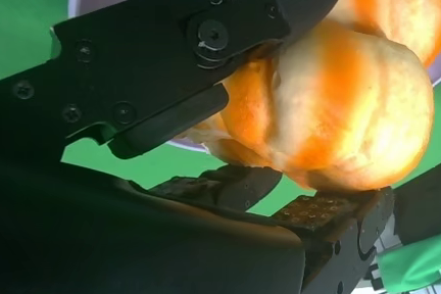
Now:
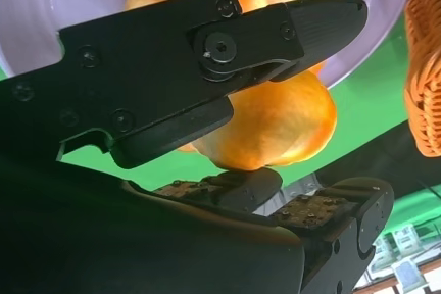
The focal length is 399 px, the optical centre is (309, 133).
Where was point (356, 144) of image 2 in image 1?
[435, 162]
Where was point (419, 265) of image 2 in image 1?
out of view
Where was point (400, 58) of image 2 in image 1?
out of view
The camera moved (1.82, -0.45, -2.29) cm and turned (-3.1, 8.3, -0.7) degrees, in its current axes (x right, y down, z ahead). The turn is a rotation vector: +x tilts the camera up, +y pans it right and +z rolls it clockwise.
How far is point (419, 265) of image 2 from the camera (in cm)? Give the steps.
Same point in image 1: out of view, so can't triangulate
Estimated depth: about 84.4 cm
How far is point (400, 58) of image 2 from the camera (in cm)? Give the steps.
Same point in image 1: out of view, so can't triangulate
Estimated depth: about 33.1 cm
